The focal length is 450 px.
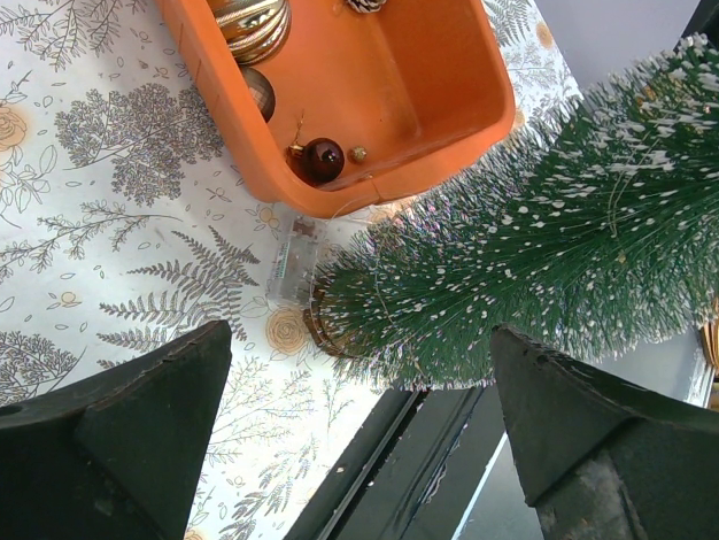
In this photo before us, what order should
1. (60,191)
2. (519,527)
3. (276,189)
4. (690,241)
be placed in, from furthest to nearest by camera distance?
(519,527) > (60,191) > (276,189) > (690,241)

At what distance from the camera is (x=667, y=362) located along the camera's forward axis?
766mm

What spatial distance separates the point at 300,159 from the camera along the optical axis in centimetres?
38.7

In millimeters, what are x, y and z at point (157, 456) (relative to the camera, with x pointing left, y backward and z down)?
(44, -97, 41)

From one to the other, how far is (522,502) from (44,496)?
565 mm

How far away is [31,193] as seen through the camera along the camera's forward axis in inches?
11.36

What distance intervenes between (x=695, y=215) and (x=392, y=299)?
5.57 inches

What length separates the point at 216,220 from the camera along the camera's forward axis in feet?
1.17

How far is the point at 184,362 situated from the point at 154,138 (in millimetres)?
279

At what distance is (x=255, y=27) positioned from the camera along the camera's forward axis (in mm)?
321

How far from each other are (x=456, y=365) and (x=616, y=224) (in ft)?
0.39

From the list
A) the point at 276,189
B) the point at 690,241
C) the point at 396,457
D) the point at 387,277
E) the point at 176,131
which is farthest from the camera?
the point at 396,457

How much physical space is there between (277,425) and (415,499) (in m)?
0.17

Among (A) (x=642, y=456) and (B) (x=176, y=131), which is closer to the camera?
(A) (x=642, y=456)

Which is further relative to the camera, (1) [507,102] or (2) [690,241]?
(1) [507,102]

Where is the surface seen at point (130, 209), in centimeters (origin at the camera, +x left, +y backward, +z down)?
(16.4, -32.0, -4.3)

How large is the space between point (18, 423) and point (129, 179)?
299mm

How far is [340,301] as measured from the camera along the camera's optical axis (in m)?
0.30

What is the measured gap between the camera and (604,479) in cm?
7.8

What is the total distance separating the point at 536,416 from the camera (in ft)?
0.36

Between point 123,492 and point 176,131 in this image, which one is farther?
point 176,131

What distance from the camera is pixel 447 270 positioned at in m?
0.20

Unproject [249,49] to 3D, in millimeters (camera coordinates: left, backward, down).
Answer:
(81, -329, -162)
